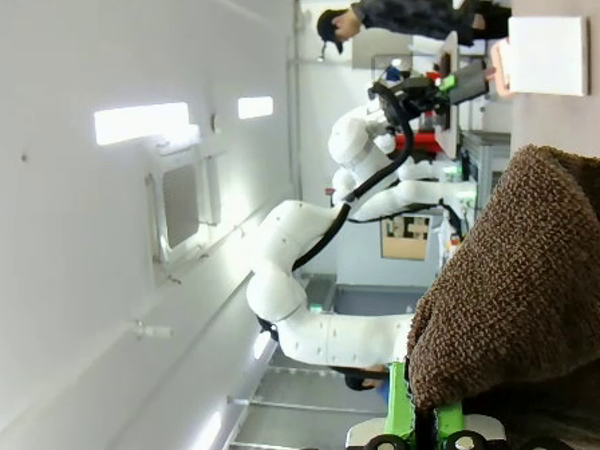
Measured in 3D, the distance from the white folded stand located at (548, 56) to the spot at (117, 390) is two hundred fifty-one centimetres.
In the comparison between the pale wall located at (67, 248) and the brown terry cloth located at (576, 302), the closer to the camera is the brown terry cloth.
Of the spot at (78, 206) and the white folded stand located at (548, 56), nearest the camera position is the white folded stand located at (548, 56).
